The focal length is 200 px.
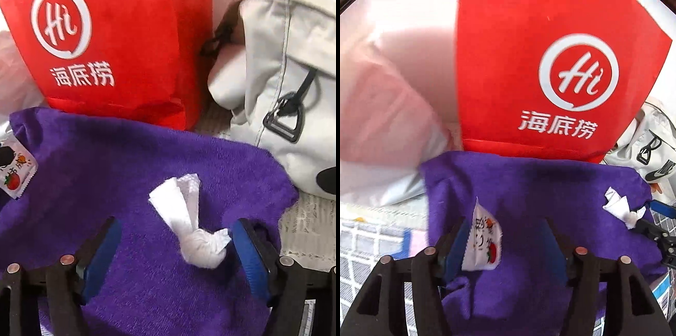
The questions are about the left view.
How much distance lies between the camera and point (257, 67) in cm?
13.4

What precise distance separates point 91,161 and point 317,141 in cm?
22.8

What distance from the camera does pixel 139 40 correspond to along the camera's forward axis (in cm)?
13.2

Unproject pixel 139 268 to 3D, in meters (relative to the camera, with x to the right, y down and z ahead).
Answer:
(-0.025, 0.084, 0.152)

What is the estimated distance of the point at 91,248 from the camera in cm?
8.1

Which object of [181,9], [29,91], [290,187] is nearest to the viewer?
[181,9]

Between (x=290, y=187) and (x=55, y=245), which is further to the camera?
(x=55, y=245)

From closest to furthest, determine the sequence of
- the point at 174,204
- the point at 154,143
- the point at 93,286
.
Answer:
the point at 93,286 → the point at 174,204 → the point at 154,143

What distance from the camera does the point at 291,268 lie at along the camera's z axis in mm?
64

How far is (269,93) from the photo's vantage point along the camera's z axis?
14.0cm

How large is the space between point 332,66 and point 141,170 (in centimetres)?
19.6

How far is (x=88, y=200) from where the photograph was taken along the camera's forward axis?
0.640ft

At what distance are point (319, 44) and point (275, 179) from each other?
0.364ft

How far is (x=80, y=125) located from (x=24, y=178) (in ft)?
0.349

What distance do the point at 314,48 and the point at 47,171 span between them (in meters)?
0.303

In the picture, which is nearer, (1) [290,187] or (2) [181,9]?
(2) [181,9]

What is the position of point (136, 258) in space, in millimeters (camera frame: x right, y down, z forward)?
(-27, 77, 157)

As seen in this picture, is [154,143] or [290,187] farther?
[154,143]

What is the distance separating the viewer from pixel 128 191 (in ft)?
0.640

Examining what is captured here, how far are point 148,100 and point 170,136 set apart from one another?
0.041 metres

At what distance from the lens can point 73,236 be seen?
17.4cm

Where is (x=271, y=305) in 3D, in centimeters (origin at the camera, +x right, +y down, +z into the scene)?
(4.0, 5.4, 5.6)

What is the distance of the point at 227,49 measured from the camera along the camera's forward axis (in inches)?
6.58
